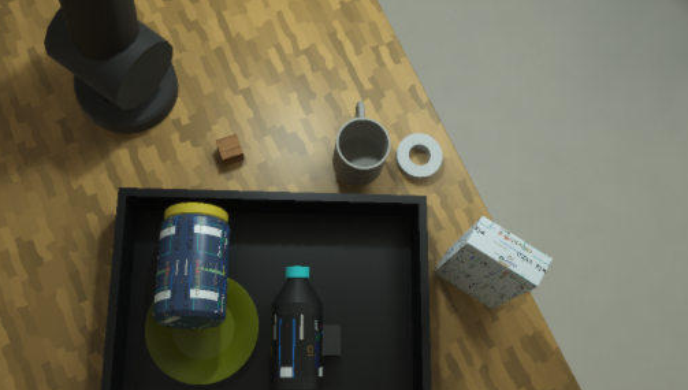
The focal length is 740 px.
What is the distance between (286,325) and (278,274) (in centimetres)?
12.6

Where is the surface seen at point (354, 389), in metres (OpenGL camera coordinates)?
(0.015, -0.259, -0.978)

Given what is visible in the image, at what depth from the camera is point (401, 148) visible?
1060 mm

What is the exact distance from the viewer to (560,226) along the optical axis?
1.96m

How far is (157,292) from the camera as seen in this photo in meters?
0.91

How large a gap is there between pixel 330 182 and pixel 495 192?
1.01m

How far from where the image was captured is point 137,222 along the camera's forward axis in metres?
1.02

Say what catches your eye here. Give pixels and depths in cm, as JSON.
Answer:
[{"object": "mug", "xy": [360, 149], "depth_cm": 107.0}, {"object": "block", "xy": [230, 149], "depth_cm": 102.8}]

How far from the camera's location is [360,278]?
1.02 metres

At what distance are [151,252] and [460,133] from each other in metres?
1.18

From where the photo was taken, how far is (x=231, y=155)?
3.365 feet

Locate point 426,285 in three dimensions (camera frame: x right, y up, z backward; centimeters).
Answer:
(10.6, -11.7, -95.1)

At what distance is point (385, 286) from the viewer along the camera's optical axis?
1019mm

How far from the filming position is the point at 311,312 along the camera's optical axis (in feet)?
2.97
